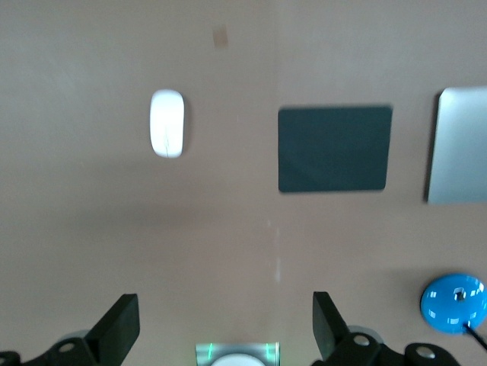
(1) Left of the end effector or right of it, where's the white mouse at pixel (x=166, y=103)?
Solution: left
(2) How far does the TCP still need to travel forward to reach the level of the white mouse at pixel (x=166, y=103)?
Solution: 0.371 m.
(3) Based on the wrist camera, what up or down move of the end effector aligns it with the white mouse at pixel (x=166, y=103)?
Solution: Nudge it 0.176 m up.
